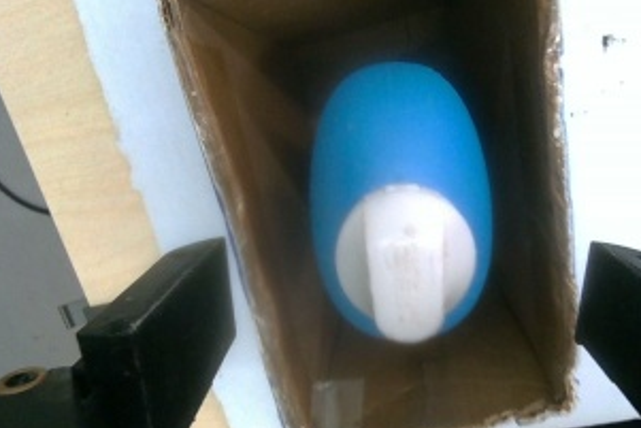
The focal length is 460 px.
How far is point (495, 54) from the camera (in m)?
0.170
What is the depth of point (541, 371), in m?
0.165
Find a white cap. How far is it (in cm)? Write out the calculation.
Location: (405, 250)
Edges: (356, 205), (453, 307)
Size in the image = sqrt((453 - 356)^2 + (307 - 205)^2) = 141 px
Actual size ≈ 3.3 cm
Depth = focal length * actual size / size in the image = 460 * 3.3 / 141 = 10.8 cm
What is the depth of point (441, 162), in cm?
12.3
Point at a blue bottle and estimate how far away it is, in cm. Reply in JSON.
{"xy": [399, 175], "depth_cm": 11.8}
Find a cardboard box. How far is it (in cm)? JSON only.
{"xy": [371, 394], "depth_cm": 17.9}
